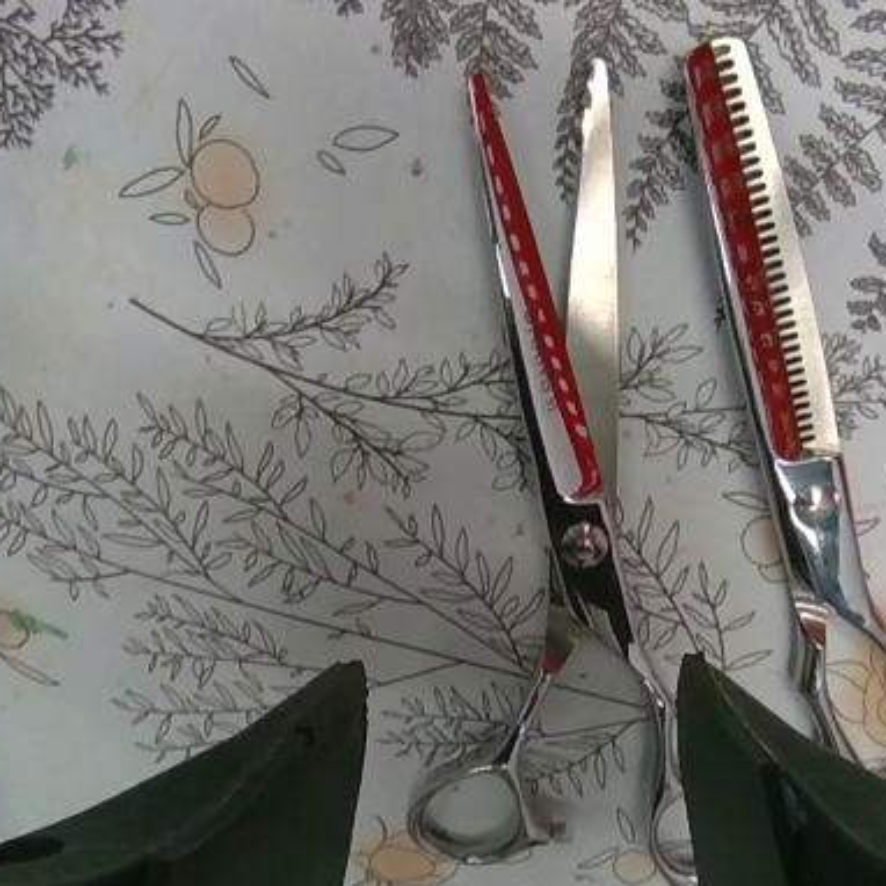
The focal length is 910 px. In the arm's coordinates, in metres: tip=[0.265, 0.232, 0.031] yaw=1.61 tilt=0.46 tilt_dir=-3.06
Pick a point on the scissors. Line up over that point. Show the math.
Scissors: pixel (571, 381)
Going straight down, the gripper lands at: (525, 629)
Error right in the picture ≈ 0.008 m
Error up in the picture ≈ 0.047 m
Picture right, in the arm's axes = (cos(yaw), sin(yaw)) = (cos(1.61), sin(1.61)) = (-0.039, 0.999)
Picture up, in the arm's axes = (-sin(yaw), cos(yaw)) = (-0.999, -0.039)
Move = error right × picture right + error up × picture up = 0.008 × (-0.039, 0.999) + 0.047 × (-0.999, -0.039) = (-0.047, 0.006) m
Target = tip + move = (0.265, 0.232) + (-0.047, 0.006) = (0.218, 0.238) m
Length of the move = √((-0.047)² + 0.006²) = 0.047 m
Lined up before the move (within 0.02 m)? 0.047 ≥ 0.02, so no
